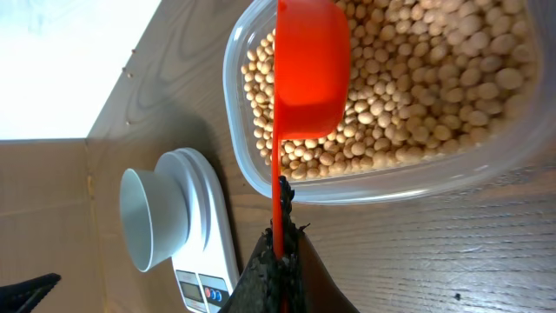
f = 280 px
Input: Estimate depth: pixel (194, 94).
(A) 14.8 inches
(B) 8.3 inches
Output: (A)
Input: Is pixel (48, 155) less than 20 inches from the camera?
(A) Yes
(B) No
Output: (B)
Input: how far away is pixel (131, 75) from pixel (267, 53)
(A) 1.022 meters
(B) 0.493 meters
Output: (B)
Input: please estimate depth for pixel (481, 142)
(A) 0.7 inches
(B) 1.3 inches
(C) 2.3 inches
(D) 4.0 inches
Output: (D)
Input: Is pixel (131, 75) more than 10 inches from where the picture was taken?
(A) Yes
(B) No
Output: (A)
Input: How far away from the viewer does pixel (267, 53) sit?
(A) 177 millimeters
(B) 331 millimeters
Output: (A)
